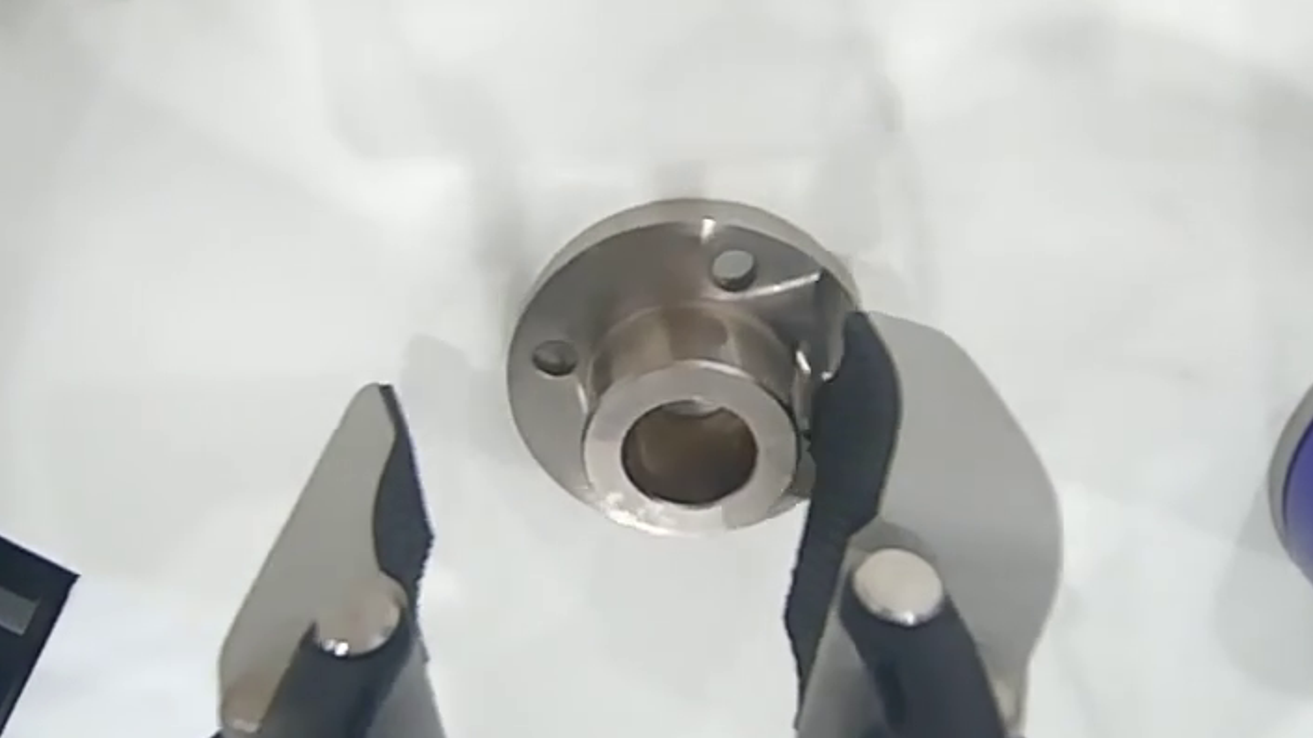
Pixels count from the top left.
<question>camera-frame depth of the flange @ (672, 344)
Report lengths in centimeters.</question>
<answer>11.6</answer>
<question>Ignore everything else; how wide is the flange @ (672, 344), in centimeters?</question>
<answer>4.3</answer>
